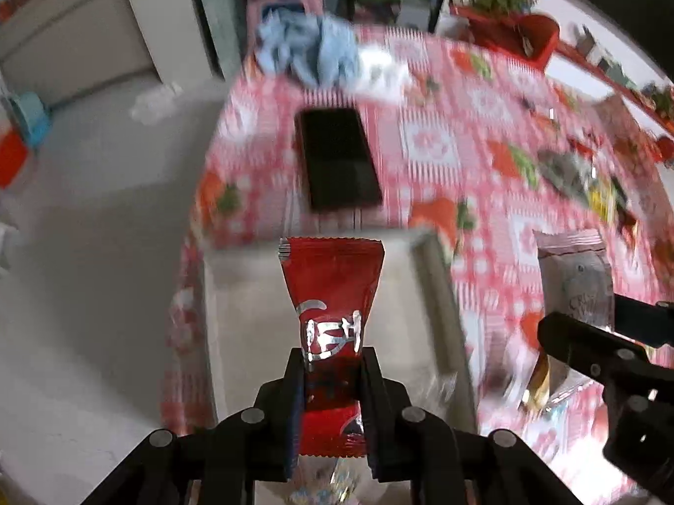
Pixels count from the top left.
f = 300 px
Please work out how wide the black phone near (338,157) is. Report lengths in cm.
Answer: roughly 8.3 centimetres
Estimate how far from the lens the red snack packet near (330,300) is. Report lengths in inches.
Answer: About 4.1 inches from the camera.
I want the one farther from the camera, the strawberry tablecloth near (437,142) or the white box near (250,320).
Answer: The strawberry tablecloth.
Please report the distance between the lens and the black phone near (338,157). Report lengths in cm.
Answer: Approximately 32.4 centimetres.
